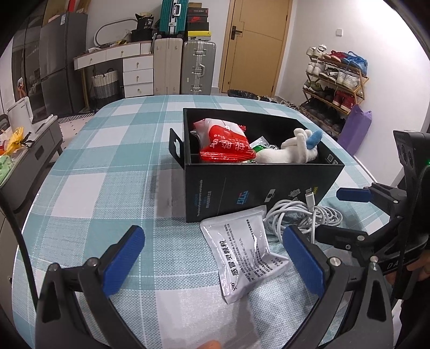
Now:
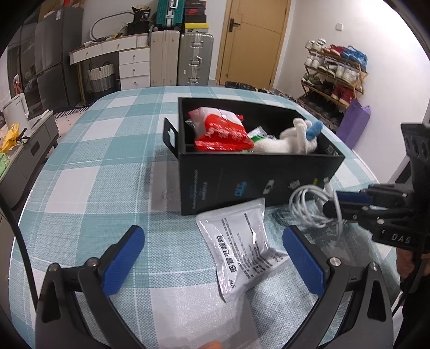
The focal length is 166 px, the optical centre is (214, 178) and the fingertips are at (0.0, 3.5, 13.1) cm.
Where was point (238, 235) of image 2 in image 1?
[240, 241]
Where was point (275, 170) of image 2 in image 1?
[276, 179]
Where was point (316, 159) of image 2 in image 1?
[316, 168]
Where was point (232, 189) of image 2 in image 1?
[235, 198]
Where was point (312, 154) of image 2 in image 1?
[313, 163]
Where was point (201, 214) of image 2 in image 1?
[205, 220]
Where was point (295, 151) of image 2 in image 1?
[296, 160]
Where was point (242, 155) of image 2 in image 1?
[244, 165]
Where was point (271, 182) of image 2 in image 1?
[273, 191]
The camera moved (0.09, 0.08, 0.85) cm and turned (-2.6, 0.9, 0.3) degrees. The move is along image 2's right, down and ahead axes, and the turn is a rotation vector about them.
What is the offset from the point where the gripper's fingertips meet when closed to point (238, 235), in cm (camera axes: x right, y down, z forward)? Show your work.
In image 1: (240, 241)
Lens distortion: small
Without the rotation = (240, 241) rotated by (2.6, -0.9, -0.3) degrees = (237, 232)
Shift in y = 232 - 235 = -3 px, too small to triangulate
Estimated depth: about 14.2 cm
Right of the camera: about 2.2 cm
Down from the camera: about 5.2 cm
From the fingertips = (right, down, depth) - fingertips = (2.2, 5.2, 14.2) - (0.0, 3.5, 13.1) = (2.2, 1.7, 1.1) cm
Would the fingertips close on that exact spot? no
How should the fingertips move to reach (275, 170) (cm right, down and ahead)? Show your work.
In image 1: (276, 179)
Lens distortion: small
Without the rotation = (276, 179) rotated by (2.6, -0.9, -0.3) degrees = (273, 171)
Shift in x = 273 - 275 = -2 px, too small to triangulate
Estimated depth: about 13.4 cm
Right of the camera: about 5.2 cm
Down from the camera: about -0.7 cm
From the fingertips = (right, down, depth) - fingertips = (5.2, -0.7, 13.4) - (0.0, 3.5, 13.1) = (5.2, -4.2, 0.3) cm
Would the fingertips close on that exact spot? no
